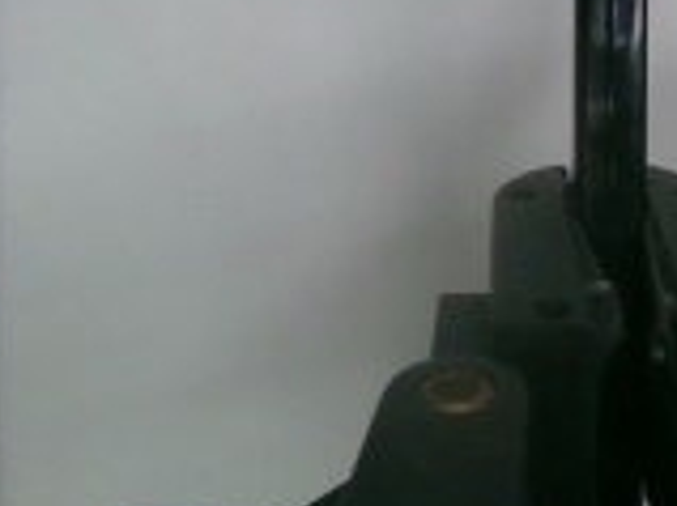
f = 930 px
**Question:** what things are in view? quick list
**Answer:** dark gripper parts, glossy black rod, plain pale grey background

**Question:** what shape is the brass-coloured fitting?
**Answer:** round, ring-like

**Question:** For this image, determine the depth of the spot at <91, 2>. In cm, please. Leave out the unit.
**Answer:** 16.4

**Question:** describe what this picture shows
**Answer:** A blurry close-up of dark mechanical parts, likely the gripper, with a shiny black rod on the right against a plain pale grey surface.

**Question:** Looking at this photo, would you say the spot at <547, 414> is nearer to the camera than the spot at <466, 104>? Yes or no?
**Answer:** yes

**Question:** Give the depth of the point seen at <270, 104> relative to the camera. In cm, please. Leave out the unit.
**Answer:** 16.5

